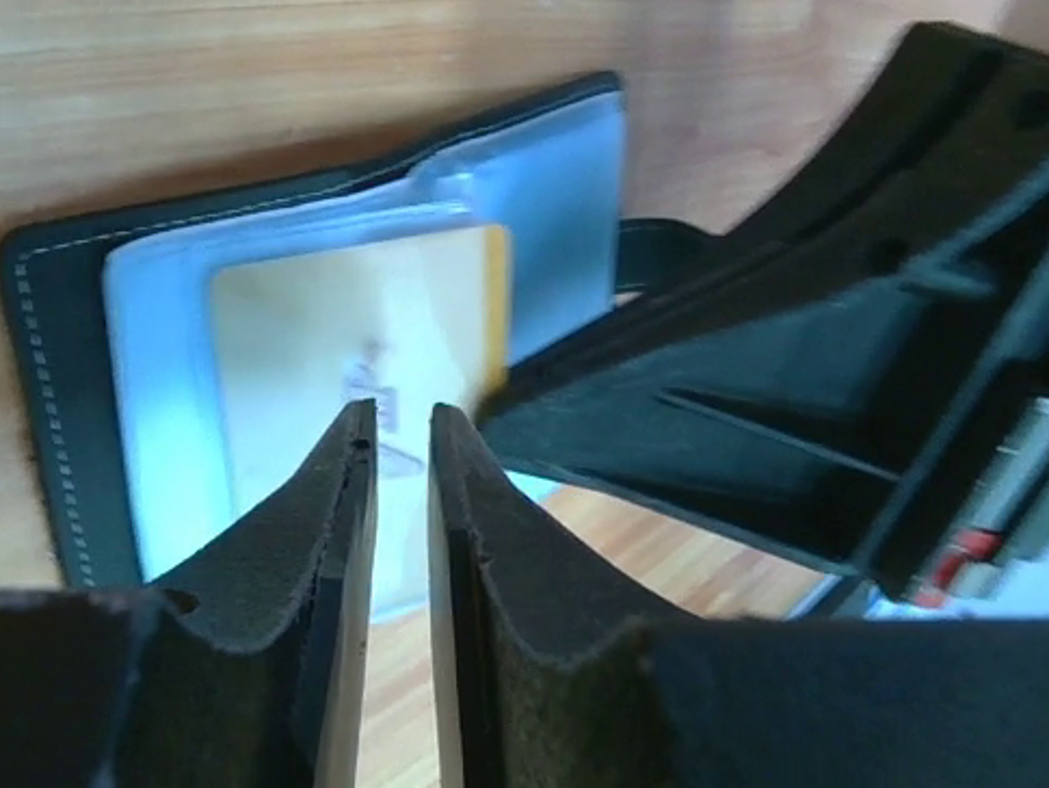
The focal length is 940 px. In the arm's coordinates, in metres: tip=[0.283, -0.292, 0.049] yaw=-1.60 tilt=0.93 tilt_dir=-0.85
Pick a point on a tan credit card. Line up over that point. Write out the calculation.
Tan credit card: at (357, 364)
Where the gripper would land: (295, 376)
Gap right in the picture ≈ 0.011 m
Gap up in the picture ≈ 0.001 m
Picture right, in the arm's axes = (cos(yaw), sin(yaw)) = (cos(-1.60), sin(-1.60)) = (-0.029, -1.000)
Picture up, in the arm's axes = (-sin(yaw), cos(yaw)) = (1.000, -0.029)
Move = gap right * picture right + gap up * picture up = 0.011 * (-0.029, -1.000) + 0.001 * (1.000, -0.029) = (0.001, -0.011) m
Target = tip + move = (0.283, -0.292) + (0.001, -0.011) = (0.284, -0.303) m
Length of the move = sqrt(0.001^2 + (-0.011)^2) = 0.011 m
Already lined up (within 0.02 m)? 0.011 < 0.02, so yes
